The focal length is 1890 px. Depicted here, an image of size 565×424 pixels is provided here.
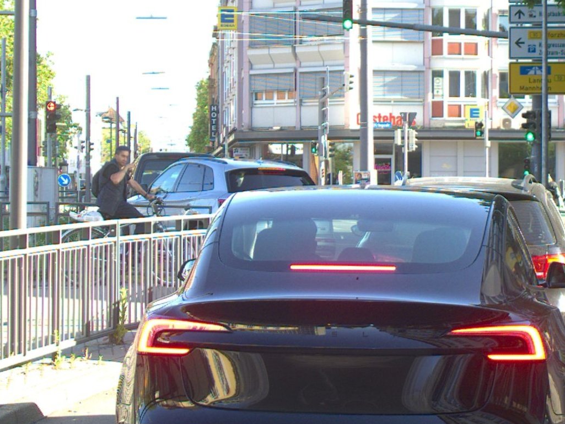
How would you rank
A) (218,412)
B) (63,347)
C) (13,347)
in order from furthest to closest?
(63,347) > (13,347) > (218,412)

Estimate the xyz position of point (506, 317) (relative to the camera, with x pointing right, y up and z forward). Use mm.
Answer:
(812, -380, 6864)

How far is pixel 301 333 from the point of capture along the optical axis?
22.6 ft

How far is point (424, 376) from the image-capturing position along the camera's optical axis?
22.5ft

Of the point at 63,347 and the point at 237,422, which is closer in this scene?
the point at 237,422

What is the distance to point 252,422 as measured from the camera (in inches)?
270

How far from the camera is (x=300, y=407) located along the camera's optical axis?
6887 millimetres

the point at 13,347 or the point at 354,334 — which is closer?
the point at 354,334

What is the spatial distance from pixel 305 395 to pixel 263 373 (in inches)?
6.9

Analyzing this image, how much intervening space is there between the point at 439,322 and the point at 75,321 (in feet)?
21.6

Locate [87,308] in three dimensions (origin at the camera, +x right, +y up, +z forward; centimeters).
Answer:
(-139, -68, 1347)

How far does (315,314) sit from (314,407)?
13.5 inches

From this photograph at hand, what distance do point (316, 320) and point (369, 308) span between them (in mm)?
195

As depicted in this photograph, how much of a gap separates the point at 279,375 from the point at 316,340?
0.61 feet

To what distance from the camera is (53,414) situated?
11175 mm

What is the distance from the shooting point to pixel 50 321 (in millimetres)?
12687

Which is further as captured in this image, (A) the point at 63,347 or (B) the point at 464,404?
(A) the point at 63,347

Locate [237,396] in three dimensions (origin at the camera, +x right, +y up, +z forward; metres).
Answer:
(-0.16, -0.67, 6.90)

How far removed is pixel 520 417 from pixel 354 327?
0.71 metres

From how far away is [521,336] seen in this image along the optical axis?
22.6 feet

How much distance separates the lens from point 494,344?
6952mm

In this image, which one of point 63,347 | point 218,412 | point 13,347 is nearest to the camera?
point 218,412

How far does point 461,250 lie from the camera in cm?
735
